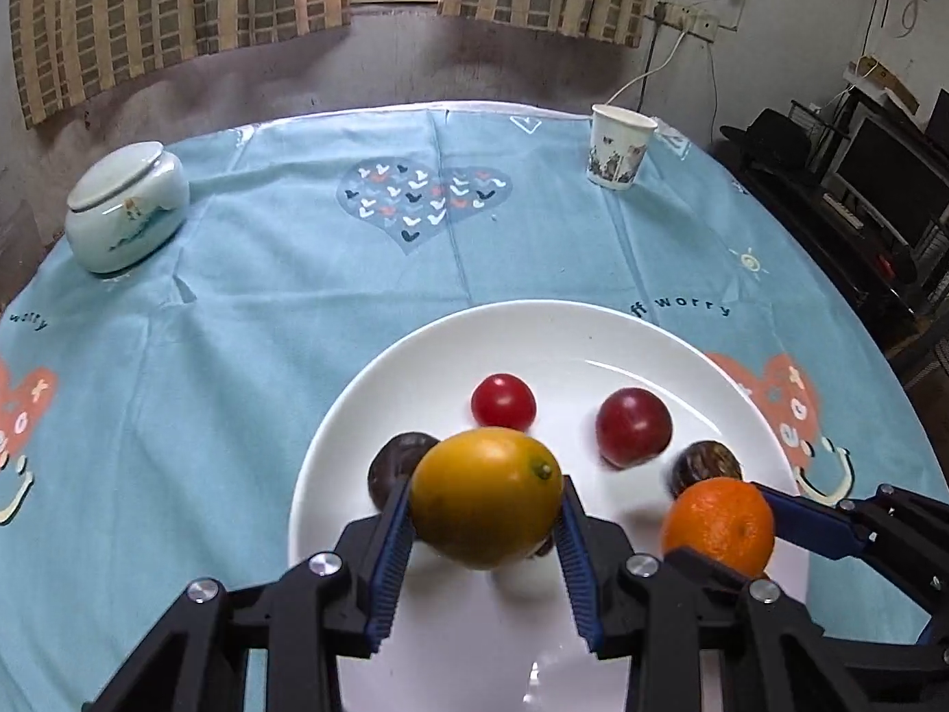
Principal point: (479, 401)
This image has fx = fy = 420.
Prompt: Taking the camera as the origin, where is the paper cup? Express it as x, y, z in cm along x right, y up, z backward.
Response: [14.3, 23.6, -36.9]

